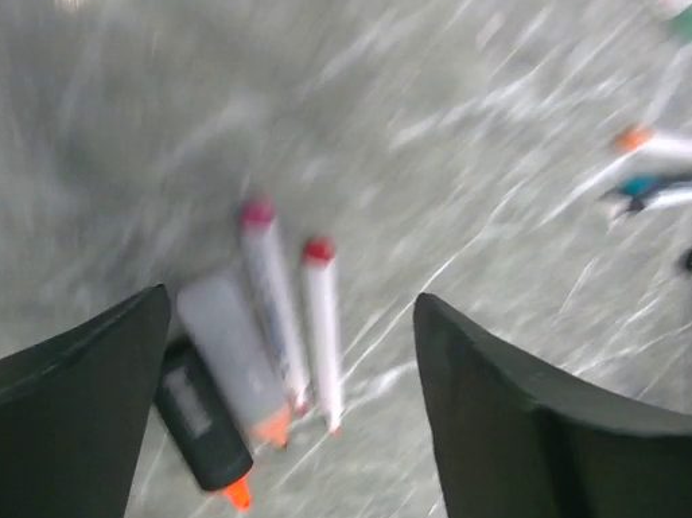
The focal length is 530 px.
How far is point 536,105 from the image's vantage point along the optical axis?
0.882 feet

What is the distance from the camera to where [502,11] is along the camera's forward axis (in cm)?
23.4

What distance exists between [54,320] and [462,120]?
19.2 cm

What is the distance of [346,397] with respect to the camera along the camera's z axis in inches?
10.98

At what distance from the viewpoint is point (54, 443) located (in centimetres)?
8.4

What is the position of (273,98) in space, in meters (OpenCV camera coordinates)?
(-0.027, -0.060, 0.193)

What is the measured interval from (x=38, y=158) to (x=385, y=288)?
0.534ft

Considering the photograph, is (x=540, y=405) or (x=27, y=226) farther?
(x=27, y=226)

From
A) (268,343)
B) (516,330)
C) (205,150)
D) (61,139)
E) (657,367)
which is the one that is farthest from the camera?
(657,367)

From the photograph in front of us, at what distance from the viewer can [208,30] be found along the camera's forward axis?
0.171 meters

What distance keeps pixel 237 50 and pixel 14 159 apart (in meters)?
0.081

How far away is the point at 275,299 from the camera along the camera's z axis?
0.750ft

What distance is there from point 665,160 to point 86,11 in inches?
13.79

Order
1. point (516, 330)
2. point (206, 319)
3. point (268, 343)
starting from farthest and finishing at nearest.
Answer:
1. point (516, 330)
2. point (268, 343)
3. point (206, 319)

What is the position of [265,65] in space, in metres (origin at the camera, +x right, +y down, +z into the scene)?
(-0.029, -0.070, 0.187)

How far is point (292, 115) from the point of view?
200 millimetres

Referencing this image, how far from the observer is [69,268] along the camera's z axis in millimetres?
177

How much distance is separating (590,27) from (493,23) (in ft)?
0.223

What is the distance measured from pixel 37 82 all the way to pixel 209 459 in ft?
0.531

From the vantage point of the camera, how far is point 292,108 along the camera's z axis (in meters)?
0.199

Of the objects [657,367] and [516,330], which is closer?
[516,330]

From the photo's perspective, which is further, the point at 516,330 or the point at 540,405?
the point at 516,330

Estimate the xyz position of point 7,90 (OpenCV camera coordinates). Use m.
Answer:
(-0.101, -0.050, 0.148)
